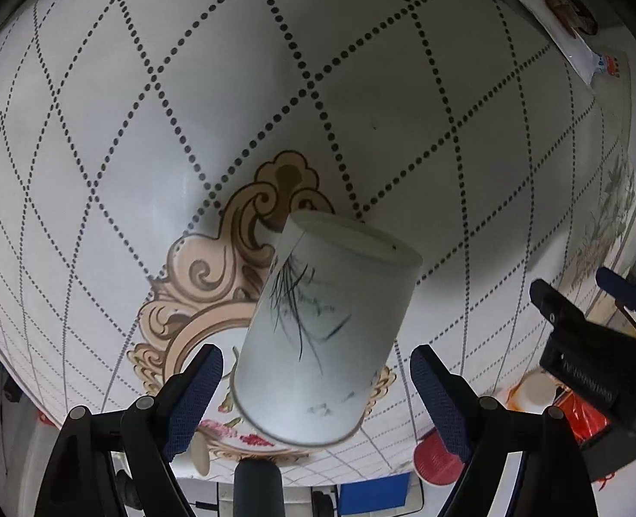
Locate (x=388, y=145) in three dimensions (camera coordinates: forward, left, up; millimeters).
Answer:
(111, -32, 52)

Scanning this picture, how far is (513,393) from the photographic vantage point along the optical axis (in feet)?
0.95

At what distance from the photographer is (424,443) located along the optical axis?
29.0 cm

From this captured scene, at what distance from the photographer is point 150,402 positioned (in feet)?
0.21

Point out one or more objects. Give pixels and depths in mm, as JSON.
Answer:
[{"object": "white paper cup", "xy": [324, 332], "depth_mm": 83}, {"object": "tablecloth", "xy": [144, 164], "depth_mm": 100}]

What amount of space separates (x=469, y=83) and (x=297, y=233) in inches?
4.45

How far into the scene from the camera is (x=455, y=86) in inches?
3.77

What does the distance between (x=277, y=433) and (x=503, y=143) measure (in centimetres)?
18.4

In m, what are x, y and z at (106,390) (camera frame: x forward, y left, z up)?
(0.187, 0.223, -0.133)

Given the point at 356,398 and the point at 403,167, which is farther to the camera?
the point at 403,167

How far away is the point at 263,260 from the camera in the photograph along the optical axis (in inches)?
5.28

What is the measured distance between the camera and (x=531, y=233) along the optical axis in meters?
0.14

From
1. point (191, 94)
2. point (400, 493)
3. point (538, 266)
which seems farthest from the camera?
point (400, 493)

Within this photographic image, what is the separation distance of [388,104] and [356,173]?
0.04 meters

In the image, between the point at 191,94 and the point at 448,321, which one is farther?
the point at 448,321

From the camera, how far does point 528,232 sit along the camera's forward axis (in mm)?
143

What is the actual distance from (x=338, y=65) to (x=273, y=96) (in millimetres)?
30

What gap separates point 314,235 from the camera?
8.5 cm
